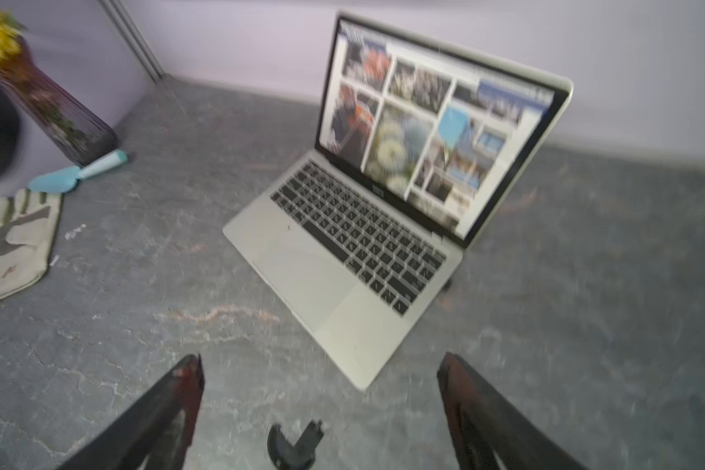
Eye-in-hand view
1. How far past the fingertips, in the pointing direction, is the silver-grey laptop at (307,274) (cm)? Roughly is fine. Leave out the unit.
26
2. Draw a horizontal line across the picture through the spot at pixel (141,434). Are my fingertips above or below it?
above
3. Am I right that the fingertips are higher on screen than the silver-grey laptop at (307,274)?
no
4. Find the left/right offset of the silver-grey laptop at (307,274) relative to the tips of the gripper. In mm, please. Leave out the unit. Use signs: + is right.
-19
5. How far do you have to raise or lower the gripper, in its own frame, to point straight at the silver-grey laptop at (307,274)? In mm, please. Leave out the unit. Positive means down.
159
